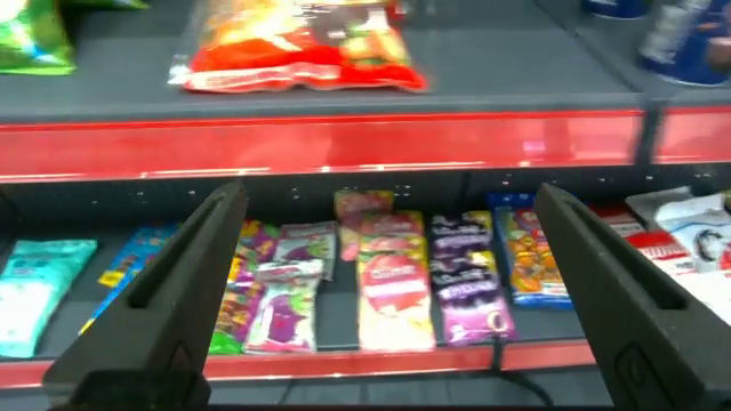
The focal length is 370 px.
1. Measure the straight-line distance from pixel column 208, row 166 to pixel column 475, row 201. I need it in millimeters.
About 572 mm.
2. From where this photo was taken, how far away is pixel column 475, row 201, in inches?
Approximately 29.0 in.
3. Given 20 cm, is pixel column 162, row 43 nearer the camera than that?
nope
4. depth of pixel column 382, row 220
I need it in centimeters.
About 70.8 cm.
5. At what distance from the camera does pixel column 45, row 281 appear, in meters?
Somewhere near 0.609 m.
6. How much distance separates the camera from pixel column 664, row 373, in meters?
0.074 m.
